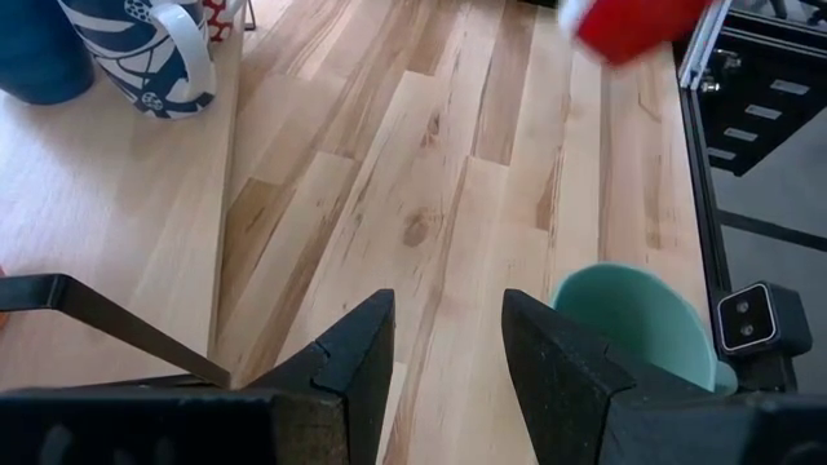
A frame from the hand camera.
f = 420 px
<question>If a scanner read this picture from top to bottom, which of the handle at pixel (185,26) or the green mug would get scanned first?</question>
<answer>The handle.</answer>
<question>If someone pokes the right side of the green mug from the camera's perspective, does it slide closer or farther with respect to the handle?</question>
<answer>Closer.</answer>
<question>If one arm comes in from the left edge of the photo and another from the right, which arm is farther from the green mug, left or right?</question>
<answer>Left.</answer>
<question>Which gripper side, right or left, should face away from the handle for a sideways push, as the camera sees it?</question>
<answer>Right.</answer>
